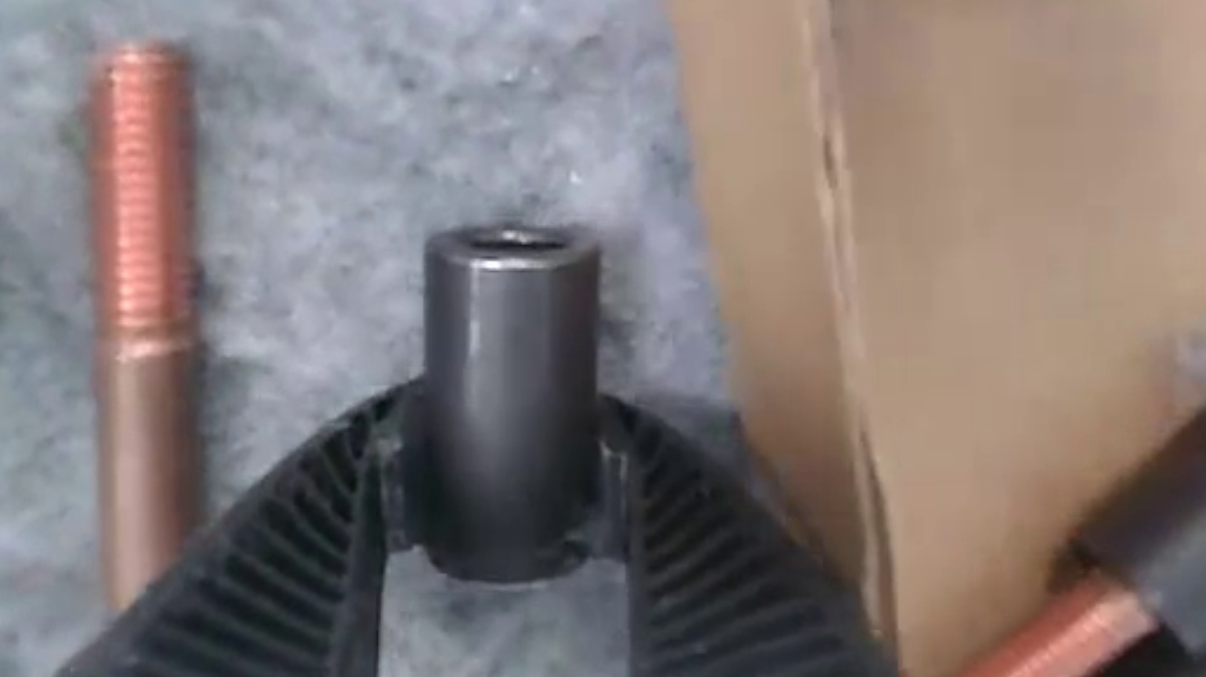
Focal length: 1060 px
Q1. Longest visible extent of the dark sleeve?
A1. 40 mm

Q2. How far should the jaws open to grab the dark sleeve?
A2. 22 mm

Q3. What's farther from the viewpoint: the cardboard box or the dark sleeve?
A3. the cardboard box

